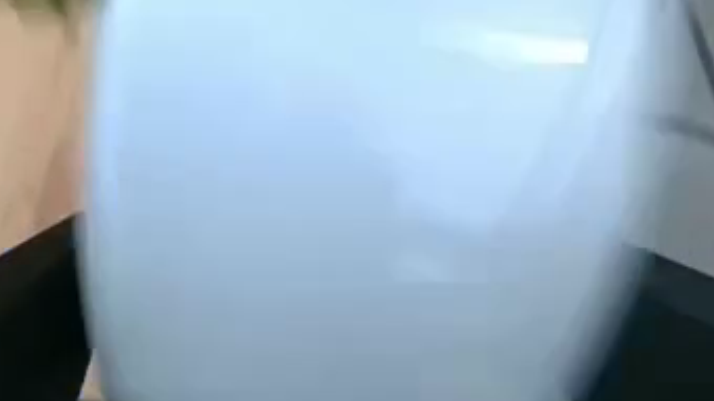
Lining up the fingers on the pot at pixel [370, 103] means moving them 0.4 cm to the right and 2.9 cm up.
